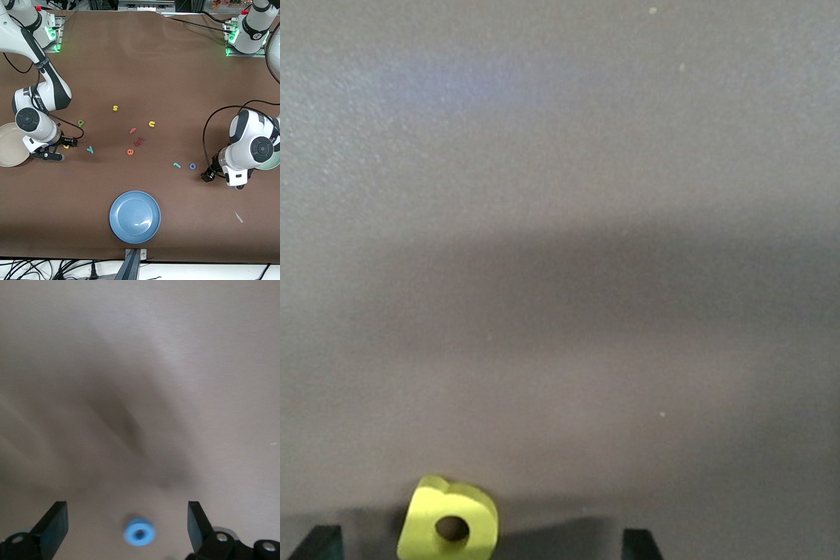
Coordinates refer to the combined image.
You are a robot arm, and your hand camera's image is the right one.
TCP delta to the yellow round-bowled letter near (448,528)	0.010 metres left, 0.008 metres up, 0.003 metres back
